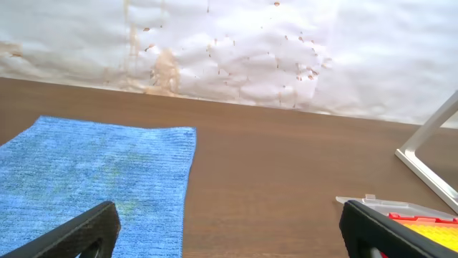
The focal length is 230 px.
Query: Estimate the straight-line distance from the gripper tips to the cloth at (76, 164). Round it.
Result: 34 cm
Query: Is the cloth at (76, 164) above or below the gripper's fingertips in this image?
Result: above
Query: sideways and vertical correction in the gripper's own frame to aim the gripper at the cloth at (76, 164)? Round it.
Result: 24 cm left, 13 cm down
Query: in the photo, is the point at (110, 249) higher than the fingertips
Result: no
